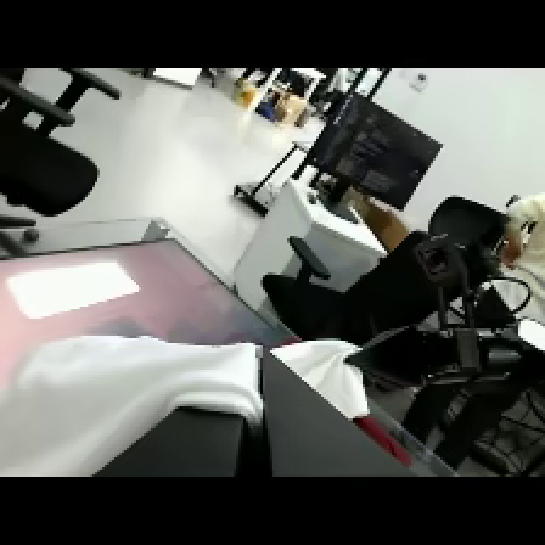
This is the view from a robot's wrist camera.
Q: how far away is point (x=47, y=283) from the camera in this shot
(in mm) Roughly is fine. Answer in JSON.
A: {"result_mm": 1050}
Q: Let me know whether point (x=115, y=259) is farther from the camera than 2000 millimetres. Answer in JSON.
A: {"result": false}
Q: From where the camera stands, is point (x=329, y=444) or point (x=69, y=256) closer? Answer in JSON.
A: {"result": "point (x=329, y=444)"}
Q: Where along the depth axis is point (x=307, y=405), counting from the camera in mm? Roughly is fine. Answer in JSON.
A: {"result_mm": 134}
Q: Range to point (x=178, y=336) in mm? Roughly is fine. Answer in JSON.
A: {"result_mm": 1123}
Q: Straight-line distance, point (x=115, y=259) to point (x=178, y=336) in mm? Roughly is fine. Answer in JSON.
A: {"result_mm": 242}
